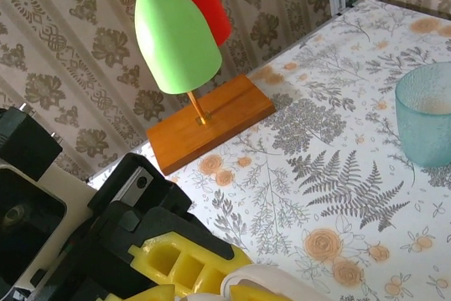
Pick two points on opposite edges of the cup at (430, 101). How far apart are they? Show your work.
Actual size ≈ 11.2 cm
Edges: (430, 64), (430, 167)
Apparent size = 167 - 64 = 103 px
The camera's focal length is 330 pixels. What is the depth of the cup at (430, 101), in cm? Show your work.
Distance from the camera = focal length × actual size / apparent size = 330 × 11.2 / 103 = 35.9 cm
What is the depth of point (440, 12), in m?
0.531
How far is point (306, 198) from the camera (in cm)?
41.9
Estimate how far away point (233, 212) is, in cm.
45.2
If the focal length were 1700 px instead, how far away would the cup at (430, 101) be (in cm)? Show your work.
Distance from the camera = focal length × actual size / apparent size = 1700 × 11.2 / 103 = 184.9 cm
